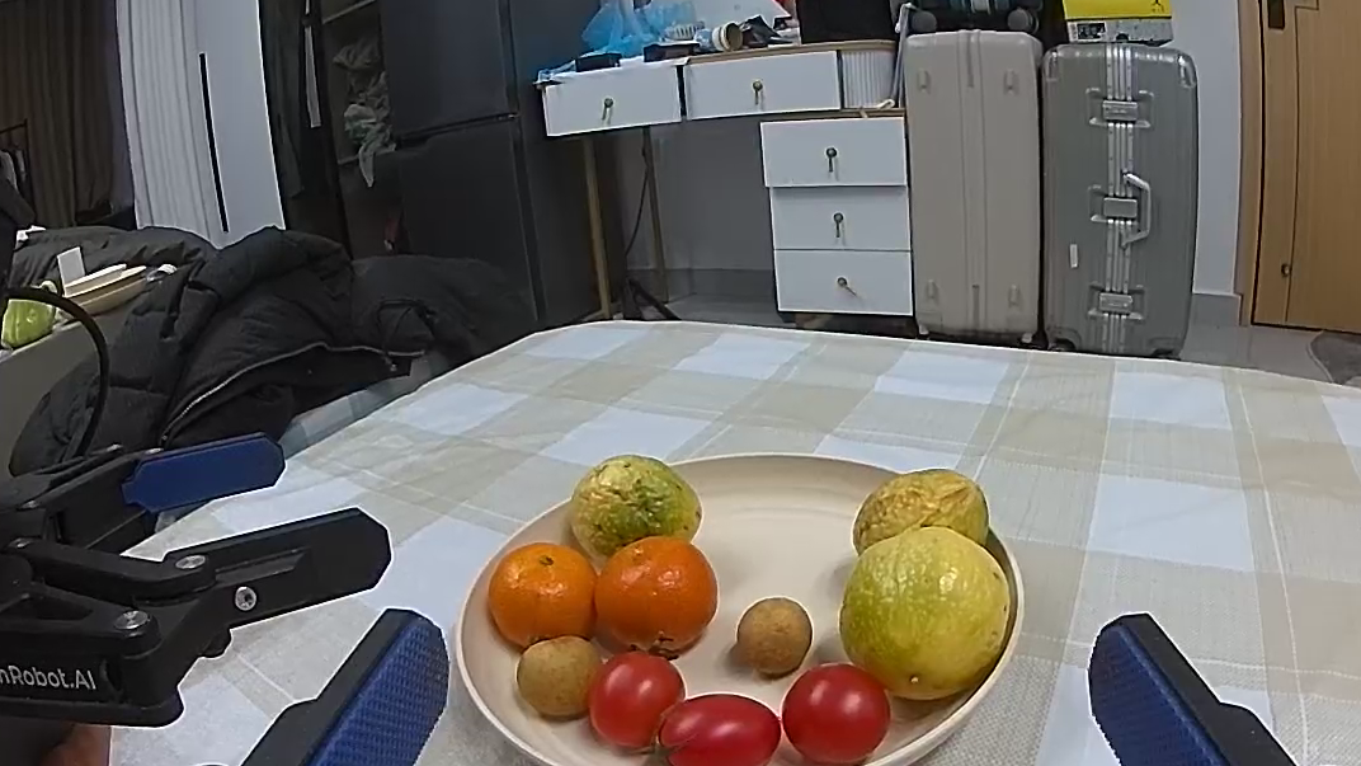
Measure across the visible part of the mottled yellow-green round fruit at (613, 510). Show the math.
True span ≈ 5.1 cm
Endpoints: (568, 524), (692, 486)
Apparent span = sqrt((692 - 568)^2 + (524 - 486)^2) = 130 px
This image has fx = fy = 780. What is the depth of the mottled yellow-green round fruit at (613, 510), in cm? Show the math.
Depth = focal length * true span / apparent span = 780 * 5.1 / 130 = 30.6 cm
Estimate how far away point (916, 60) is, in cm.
154.8
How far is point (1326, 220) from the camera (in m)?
1.688
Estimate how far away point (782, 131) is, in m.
1.721
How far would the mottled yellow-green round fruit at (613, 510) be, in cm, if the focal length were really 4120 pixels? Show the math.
Depth = focal length * true span / apparent span = 4120 * 5.1 / 130 = 161.6 cm
